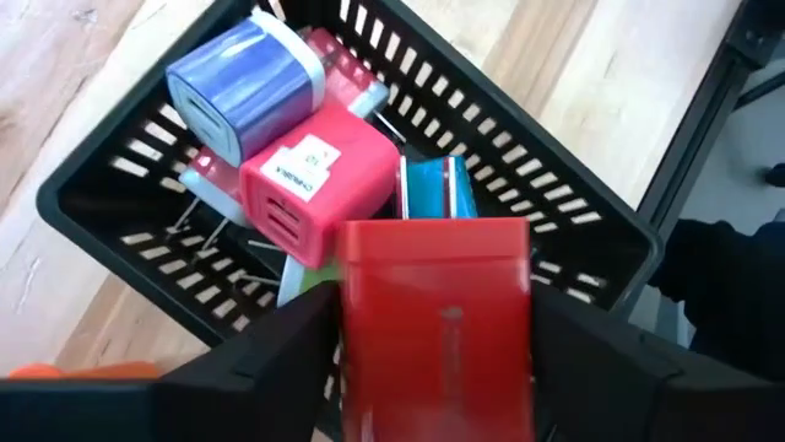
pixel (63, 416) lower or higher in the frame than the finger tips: lower
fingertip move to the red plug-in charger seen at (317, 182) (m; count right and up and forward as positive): (-0.03, 0.03, 0.01)
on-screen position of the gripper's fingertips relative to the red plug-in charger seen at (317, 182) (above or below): below
